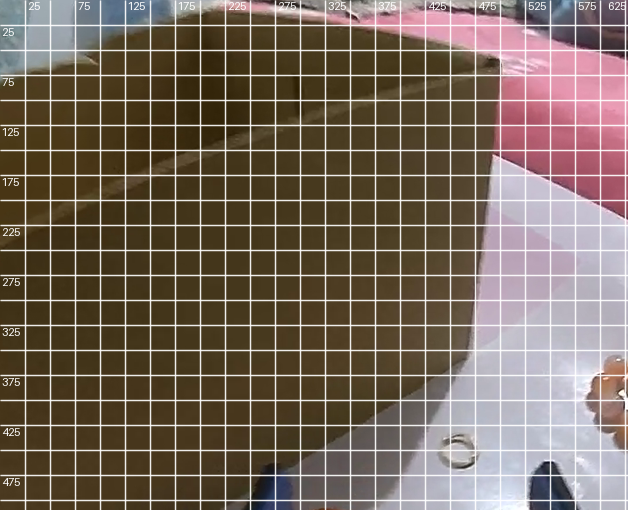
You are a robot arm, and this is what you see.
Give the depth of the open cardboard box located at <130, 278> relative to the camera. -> 10.2 cm.
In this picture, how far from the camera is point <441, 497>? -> 15.2 cm.
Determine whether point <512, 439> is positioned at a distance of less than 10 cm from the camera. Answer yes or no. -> No.
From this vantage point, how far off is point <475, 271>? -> 17.3 cm.
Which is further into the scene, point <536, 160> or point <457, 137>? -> Point <536, 160>.
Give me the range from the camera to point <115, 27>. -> 166.6 cm.
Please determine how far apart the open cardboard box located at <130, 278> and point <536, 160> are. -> 26.9 cm.
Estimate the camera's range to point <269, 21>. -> 23.0 cm.
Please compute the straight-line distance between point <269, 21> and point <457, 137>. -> 13.4 cm.
